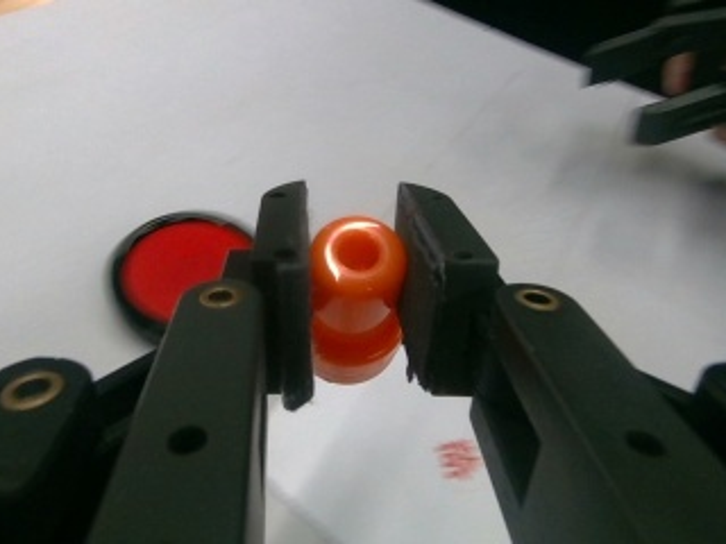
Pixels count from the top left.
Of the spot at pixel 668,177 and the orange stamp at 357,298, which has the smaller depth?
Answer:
orange stamp at 357,298
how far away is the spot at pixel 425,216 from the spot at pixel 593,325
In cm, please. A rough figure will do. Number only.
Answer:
4
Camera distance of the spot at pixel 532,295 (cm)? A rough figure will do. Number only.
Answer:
8
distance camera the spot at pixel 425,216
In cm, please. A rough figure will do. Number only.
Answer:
10
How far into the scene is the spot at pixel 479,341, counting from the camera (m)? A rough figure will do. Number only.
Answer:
0.09
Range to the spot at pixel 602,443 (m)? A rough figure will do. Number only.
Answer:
0.05
